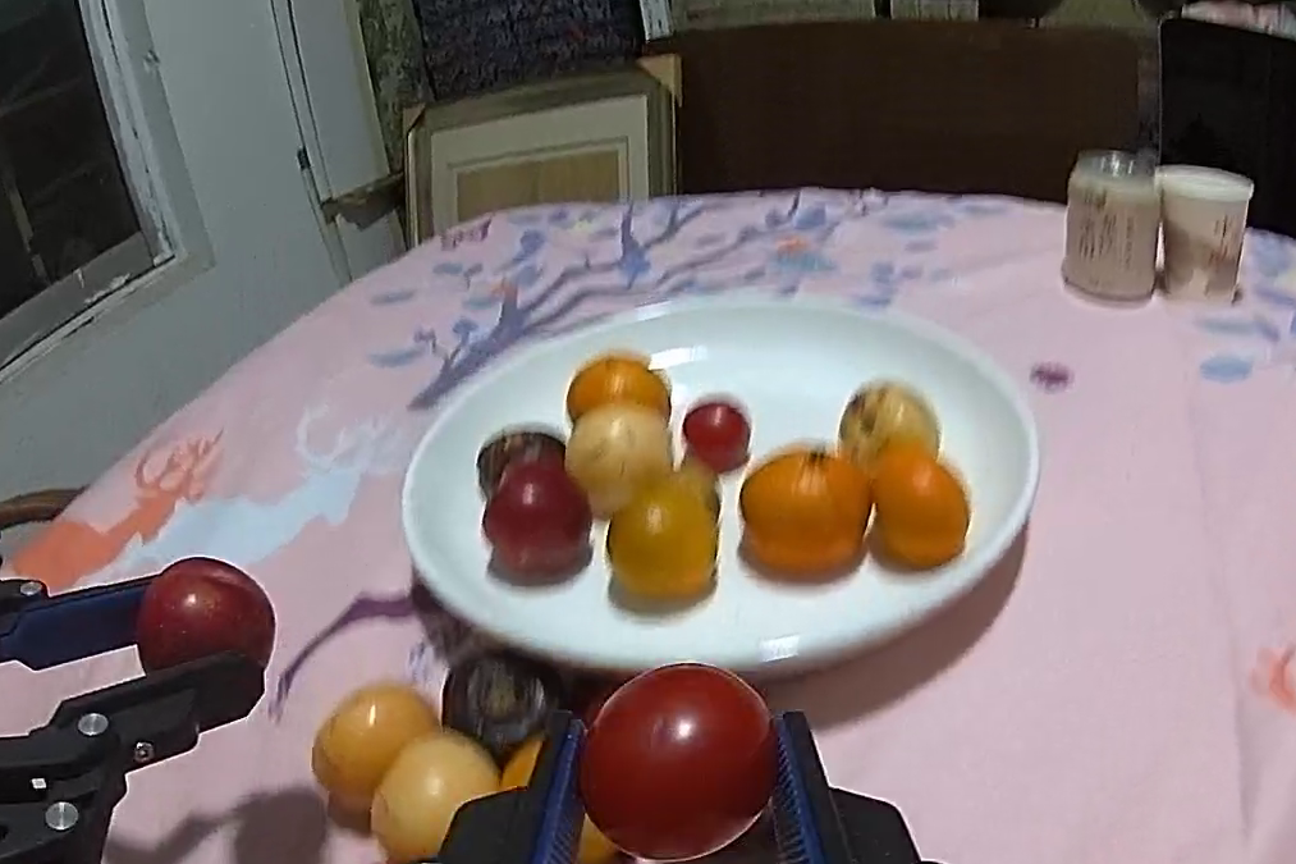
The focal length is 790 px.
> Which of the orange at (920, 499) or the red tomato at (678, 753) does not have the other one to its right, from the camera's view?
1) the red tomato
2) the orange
2) the orange
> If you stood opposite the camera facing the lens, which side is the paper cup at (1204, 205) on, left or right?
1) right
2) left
2) left
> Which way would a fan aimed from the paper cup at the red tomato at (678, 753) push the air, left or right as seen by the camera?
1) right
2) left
2) left
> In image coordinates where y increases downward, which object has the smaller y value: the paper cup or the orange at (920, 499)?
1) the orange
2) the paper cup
2) the paper cup
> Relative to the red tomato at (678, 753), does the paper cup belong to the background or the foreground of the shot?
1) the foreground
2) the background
2) the background
